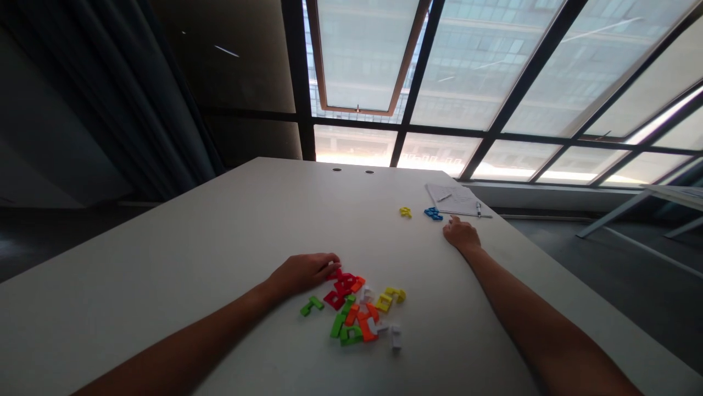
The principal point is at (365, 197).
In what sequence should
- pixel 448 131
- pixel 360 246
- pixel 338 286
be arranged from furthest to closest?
1. pixel 448 131
2. pixel 360 246
3. pixel 338 286

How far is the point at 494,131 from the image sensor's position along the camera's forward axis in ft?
5.07

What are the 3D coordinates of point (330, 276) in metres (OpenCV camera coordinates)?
(-0.078, 0.230, 0.378)

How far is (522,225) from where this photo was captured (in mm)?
1985

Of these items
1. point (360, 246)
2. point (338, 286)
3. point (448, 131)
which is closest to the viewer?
point (338, 286)

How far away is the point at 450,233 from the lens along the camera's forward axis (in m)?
0.53

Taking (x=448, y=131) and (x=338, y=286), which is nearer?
(x=338, y=286)

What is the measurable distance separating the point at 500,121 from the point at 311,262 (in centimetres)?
202.6

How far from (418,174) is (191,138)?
5.704ft

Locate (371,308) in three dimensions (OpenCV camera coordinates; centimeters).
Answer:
(1.1, 27.7, 32.2)

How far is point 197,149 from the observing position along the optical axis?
1380 mm

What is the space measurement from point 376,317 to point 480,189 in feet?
5.93

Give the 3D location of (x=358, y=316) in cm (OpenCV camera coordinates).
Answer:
(-1.3, 28.8, 31.3)

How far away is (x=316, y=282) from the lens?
353 millimetres

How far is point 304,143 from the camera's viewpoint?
1.53m

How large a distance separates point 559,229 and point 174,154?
3772mm

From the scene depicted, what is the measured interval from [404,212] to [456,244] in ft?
0.70

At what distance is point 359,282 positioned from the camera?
36.8cm

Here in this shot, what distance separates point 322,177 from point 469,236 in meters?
0.70

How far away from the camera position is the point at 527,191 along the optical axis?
1.87 m

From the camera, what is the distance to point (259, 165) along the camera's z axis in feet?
2.88
